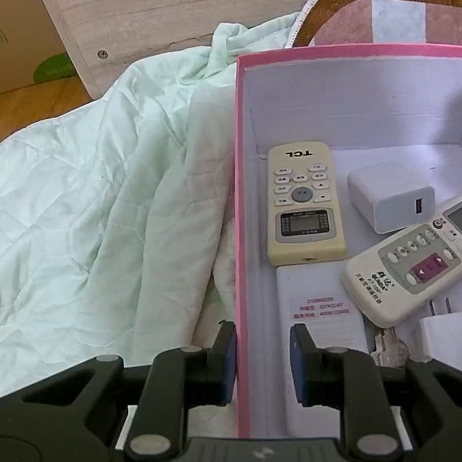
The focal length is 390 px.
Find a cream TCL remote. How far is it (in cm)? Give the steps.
Location: (303, 206)
Edge pixels: (268, 206), (337, 199)
Apparent size = sqrt((337 - 268)^2 + (206 - 199)^2) = 69 px
Actual size: about 5.2 cm
Depth = focal length * actual size / apparent size = 390 * 5.2 / 69 = 29.4 cm
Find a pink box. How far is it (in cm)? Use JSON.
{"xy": [444, 106], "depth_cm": 28.8}
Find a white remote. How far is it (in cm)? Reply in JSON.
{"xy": [399, 274], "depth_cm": 23.6}
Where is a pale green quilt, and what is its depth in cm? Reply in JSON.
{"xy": [87, 239], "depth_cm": 30.9}
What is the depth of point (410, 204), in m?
0.263
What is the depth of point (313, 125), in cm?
31.2
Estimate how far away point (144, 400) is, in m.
0.075
